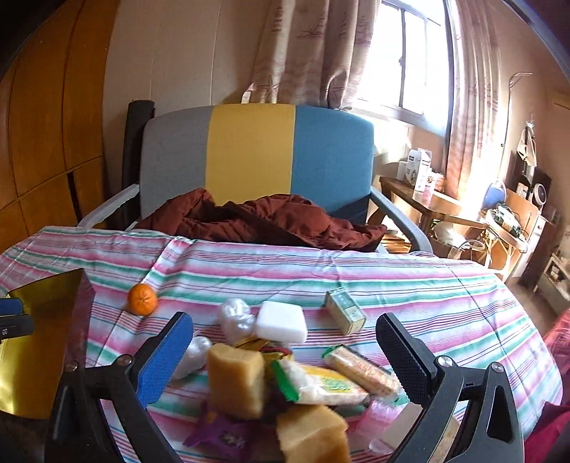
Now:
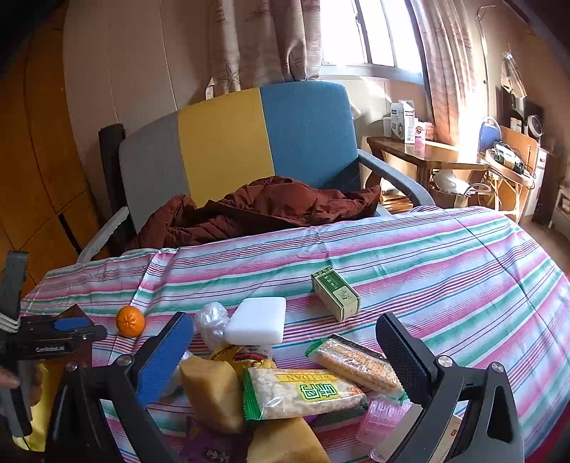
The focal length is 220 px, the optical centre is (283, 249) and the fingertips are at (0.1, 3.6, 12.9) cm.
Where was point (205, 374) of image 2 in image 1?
[239, 359]
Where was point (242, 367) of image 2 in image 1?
[271, 359]
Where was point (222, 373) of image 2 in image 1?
[255, 360]
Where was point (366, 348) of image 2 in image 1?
[368, 359]
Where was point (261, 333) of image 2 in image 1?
[289, 331]
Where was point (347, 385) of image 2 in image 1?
[354, 385]
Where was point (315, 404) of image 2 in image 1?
[335, 395]
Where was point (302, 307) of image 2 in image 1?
[314, 318]
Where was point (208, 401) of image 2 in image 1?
[238, 385]
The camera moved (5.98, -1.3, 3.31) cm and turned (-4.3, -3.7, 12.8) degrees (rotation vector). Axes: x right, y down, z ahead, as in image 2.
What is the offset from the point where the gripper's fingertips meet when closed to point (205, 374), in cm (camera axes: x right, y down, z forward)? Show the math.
Same point in image 1: (239, 359)
Lens distortion: too large to triangulate
Depth ~ 15.3 cm
Right of the camera ~ -6.5 cm
Down from the camera ~ 10.3 cm
Offset = (right, down, depth) - fingertips = (-6.5, 10.3, 15.3) - (0.1, 3.6, 12.9) = (-6.6, 6.7, 2.4) cm
Between the fingers? no
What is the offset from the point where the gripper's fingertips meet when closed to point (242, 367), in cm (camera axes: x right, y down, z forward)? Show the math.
Same point in image 1: (271, 359)
Lens distortion: too large to triangulate
Depth ~ 17.4 cm
Right of the camera ~ -3.7 cm
Down from the camera ~ 10.6 cm
Offset = (right, down, depth) - fingertips = (-3.7, 10.6, 17.4) - (0.1, 3.6, 12.9) = (-3.8, 7.0, 4.5) cm
Between the fingers? no
